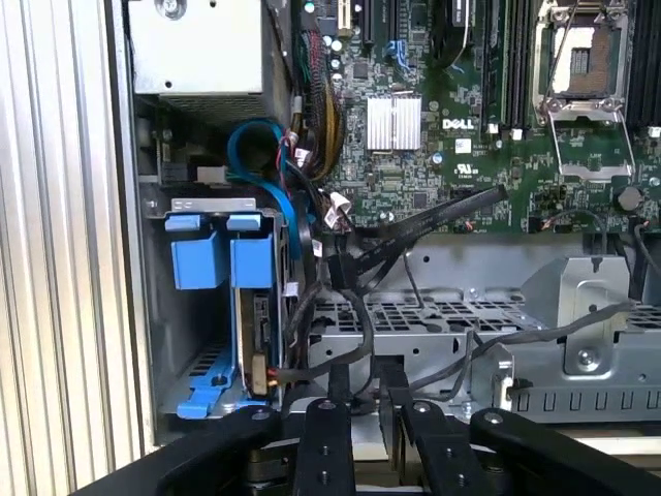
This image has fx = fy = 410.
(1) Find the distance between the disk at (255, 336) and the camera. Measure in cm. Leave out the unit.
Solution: 22.8
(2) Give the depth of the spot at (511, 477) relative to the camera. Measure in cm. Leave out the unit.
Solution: 10.4
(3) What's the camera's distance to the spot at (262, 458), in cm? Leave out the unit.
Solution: 10.3
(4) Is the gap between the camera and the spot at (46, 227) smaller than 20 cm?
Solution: Nope
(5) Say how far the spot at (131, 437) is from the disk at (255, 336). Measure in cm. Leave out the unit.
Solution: 26.0
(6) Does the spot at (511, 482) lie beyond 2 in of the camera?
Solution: Yep
